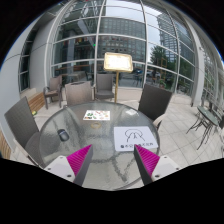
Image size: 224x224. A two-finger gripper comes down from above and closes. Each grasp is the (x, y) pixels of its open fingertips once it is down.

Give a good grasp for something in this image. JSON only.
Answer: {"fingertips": [[58, 137], [68, 133]]}

